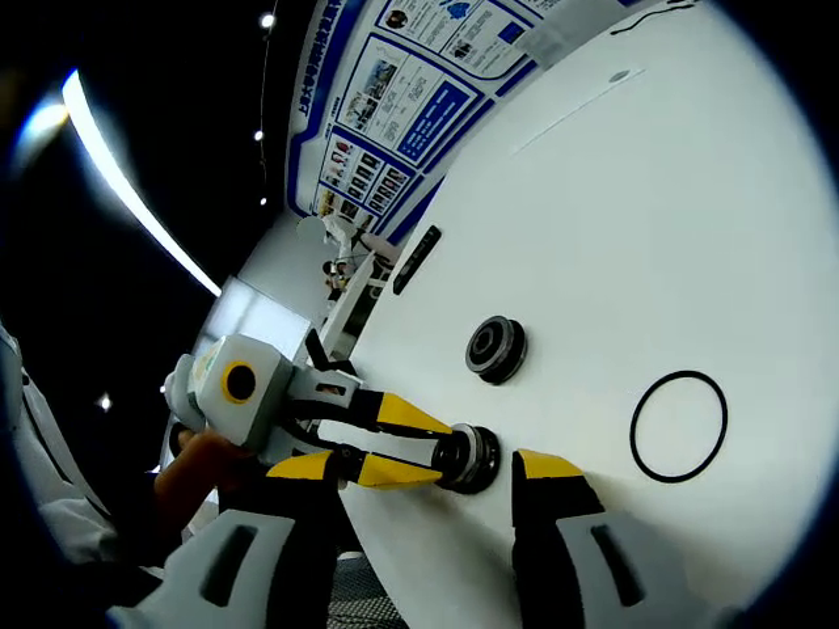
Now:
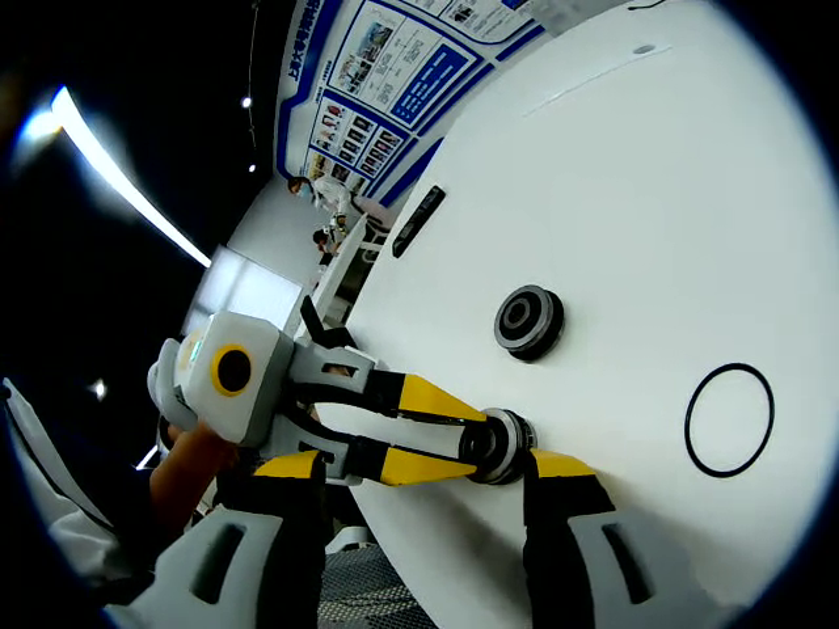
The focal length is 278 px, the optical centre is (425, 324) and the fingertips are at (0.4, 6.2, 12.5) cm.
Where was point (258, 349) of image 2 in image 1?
[262, 367]
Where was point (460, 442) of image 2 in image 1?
[433, 453]
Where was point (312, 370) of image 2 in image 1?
[308, 389]
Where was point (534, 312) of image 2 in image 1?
[496, 339]
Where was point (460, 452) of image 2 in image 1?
[433, 461]
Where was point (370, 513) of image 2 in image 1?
[356, 519]
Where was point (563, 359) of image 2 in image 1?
[522, 380]
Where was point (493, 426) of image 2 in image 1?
[458, 438]
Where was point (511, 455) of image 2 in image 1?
[471, 464]
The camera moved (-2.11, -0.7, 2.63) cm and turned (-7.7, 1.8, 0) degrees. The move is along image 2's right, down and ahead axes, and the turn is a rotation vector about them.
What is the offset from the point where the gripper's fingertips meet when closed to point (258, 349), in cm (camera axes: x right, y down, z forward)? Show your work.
Match in image 1: (262, 367)
Lens distortion: too large to triangulate
Depth ≈ 13.1 cm
Right of the camera ≈ -9.0 cm
Down from the camera ≈ 1.3 cm
Offset = (right, down, depth) - fingertips = (-9.0, 1.3, 13.1) - (0.4, 6.2, 12.5) = (-9.4, -4.9, 0.6) cm
Would closing now pinch that exact spot? no
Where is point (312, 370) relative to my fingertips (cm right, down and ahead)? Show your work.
Match in image 1: (308, 389)
Lens distortion: too large to triangulate
Depth ≈ 15.9 cm
Right of the camera ≈ -6.9 cm
Down from the camera ≈ 2.8 cm
Offset = (right, down, depth) - fingertips = (-6.9, 2.8, 15.9) - (0.4, 6.2, 12.5) = (-7.3, -3.4, 3.4) cm
Would closing now pinch that exact spot? no
